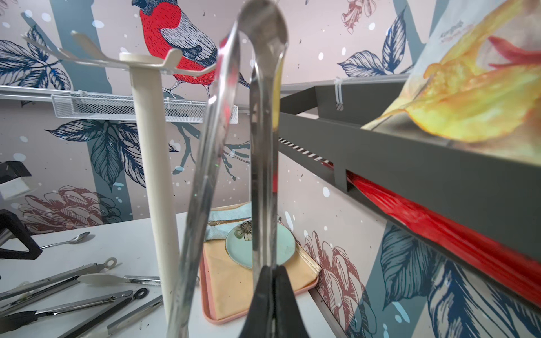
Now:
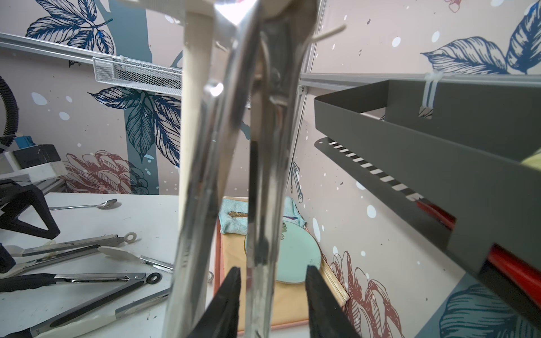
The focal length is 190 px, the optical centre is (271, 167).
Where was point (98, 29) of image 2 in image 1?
[51, 68]
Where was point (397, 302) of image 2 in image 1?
[353, 258]
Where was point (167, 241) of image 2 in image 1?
[150, 259]
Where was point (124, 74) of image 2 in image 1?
[85, 107]
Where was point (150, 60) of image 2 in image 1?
[110, 91]
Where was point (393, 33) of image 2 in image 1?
[318, 50]
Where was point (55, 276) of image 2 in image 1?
[36, 312]
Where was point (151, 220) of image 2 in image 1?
[129, 244]
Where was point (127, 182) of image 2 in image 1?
[98, 214]
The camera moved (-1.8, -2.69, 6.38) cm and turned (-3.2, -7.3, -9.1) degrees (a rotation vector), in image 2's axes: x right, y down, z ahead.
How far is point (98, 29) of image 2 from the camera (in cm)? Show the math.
Match in image 1: (51, 68)
Lens distortion: small, but non-square pixels can throw off triangulation
Depth ≈ 50.4 cm
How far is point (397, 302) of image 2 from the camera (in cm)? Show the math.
Match in image 1: (353, 258)
Lens distortion: small, but non-square pixels can throw off triangulation
Depth ≈ 31.2 cm
